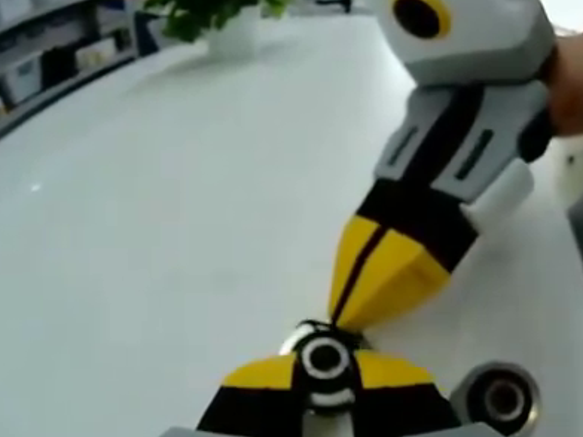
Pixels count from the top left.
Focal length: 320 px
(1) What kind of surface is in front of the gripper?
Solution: A smooth white tabletop.
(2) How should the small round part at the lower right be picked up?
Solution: Grip it gently by its outer rim from opposite sides so that it doesn't roll or slip away.
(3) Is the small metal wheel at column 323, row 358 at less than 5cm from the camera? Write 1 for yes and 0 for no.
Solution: 0
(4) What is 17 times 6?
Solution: 102
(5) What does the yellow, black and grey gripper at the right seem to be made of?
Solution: It looks like it is mostly made of plastic.
